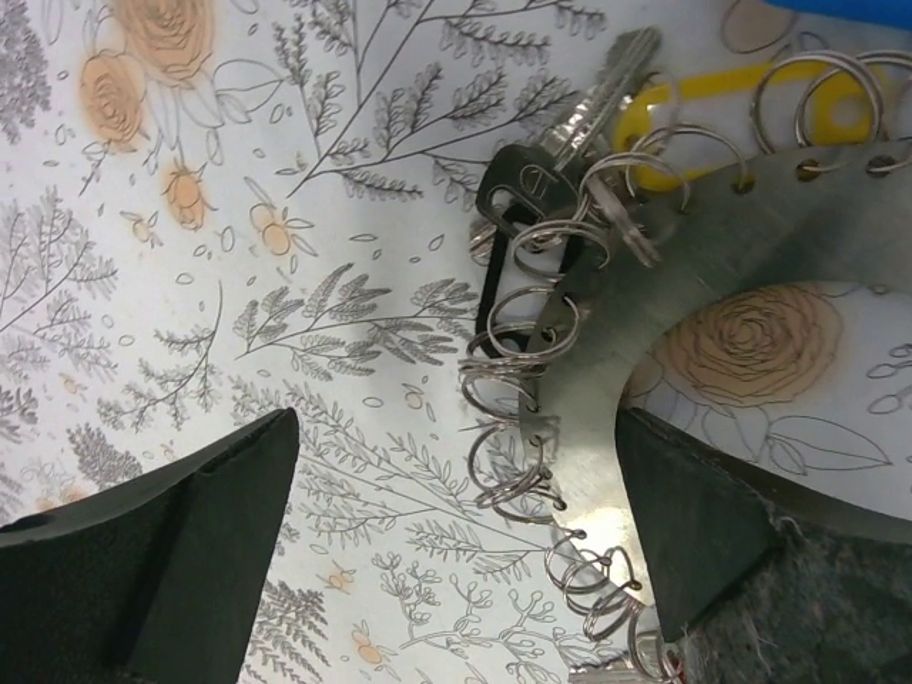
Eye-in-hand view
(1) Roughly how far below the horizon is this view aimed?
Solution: ~55°
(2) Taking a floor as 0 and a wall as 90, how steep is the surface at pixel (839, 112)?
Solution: ~6°
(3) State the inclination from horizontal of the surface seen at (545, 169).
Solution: ~16°
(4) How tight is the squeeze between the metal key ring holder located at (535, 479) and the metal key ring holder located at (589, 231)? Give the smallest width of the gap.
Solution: ~2in
